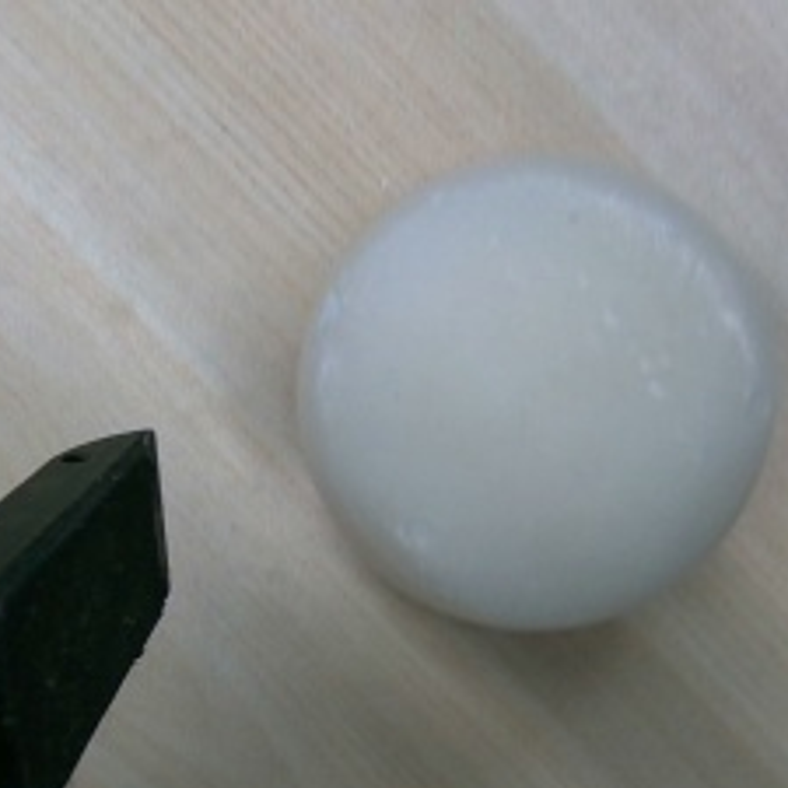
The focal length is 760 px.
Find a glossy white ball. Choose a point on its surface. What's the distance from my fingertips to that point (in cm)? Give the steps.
Where the fingertips would meet: pixel (472, 464), depth ≈ 11.2 cm
Glossy white ball: pixel (537, 394), depth ≈ 10.0 cm
Forward = object depth - fingertip depth = 10.0 - 11.2 = -1.2 cm
Right of the fingertips ≈ 0.8 cm
Down from the fingertips ≈ -1.0 cm
Total distance = √(forward² + right² + down²) = √((-1.2)² + 0.8² + (-1.0)²) = 1.8 cm
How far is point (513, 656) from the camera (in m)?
0.139
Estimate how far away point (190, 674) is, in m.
0.143
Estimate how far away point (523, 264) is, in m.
0.099
